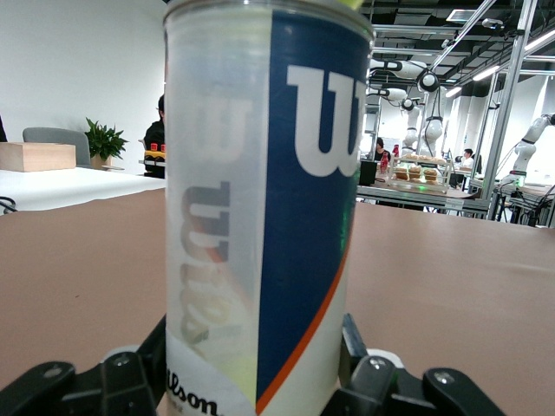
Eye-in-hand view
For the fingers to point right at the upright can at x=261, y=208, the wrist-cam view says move up.
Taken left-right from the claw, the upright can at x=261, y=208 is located 0.6 centimetres right.
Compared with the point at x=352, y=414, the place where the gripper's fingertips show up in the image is higher.
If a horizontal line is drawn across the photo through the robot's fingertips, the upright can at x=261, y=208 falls above it.
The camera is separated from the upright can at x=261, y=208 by 8.7 centimetres.
